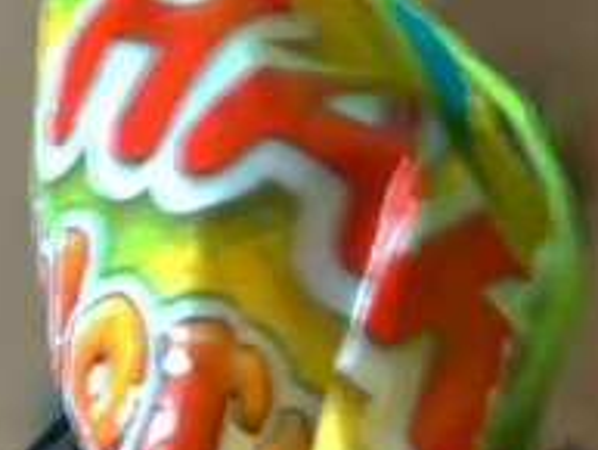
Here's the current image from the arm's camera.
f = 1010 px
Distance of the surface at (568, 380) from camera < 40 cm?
no

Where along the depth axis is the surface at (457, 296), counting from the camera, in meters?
0.07 m from the camera.

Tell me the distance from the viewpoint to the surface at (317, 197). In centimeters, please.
I'd say 8 cm.

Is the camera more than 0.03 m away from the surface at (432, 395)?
yes

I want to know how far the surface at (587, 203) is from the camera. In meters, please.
0.56 m.

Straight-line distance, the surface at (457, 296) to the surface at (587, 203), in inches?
My estimate is 20 in.

